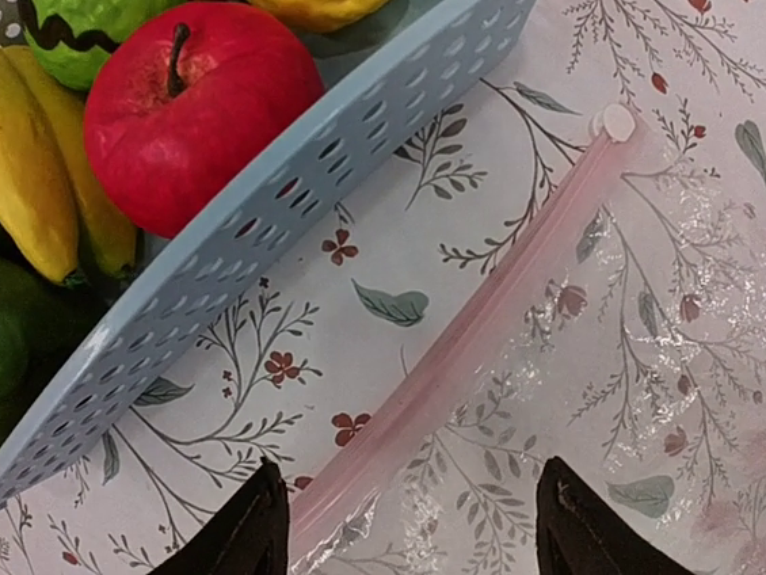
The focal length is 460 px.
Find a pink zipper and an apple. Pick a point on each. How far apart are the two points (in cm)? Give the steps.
Pink zipper: at (467, 347), depth ≈ 16.3 cm
Apple: at (210, 79), depth ≈ 10.9 cm
Difference in the image plane ≈ 10.9 cm
Depth difference = 16.3 - 10.9 = 5.4 cm
Total distance = sqrt(difference in the image plane^2 + depth difference^2) = sqrt(10.9^2 + 5.4^2) = 12.2 cm
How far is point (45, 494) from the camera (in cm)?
15.7
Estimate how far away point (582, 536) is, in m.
0.064
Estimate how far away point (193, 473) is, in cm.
15.9
